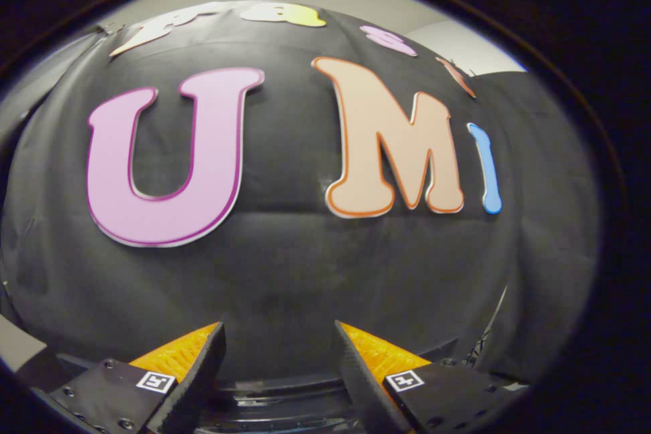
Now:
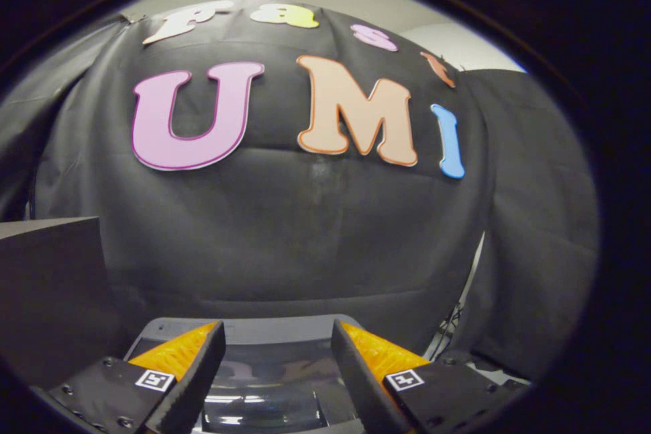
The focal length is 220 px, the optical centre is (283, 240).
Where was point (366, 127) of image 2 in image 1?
[414, 167]
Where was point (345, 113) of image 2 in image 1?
[388, 147]
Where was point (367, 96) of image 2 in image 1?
[409, 118]
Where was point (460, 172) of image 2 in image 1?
[498, 206]
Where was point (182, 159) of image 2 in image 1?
[153, 231]
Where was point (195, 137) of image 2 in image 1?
[167, 195]
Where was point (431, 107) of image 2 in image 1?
[468, 126]
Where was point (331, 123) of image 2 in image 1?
[372, 165]
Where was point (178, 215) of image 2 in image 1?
[162, 306]
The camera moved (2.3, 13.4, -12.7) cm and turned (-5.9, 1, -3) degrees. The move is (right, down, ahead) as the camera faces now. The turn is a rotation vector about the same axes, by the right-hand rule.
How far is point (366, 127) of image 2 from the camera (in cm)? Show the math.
Same point in image 1: (414, 167)
Lens distortion: too large to triangulate
Estimated depth ≈ 40.0 cm
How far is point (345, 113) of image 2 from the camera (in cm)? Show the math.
Same point in image 1: (388, 147)
Lens distortion: too large to triangulate
Estimated depth ≈ 38.0 cm
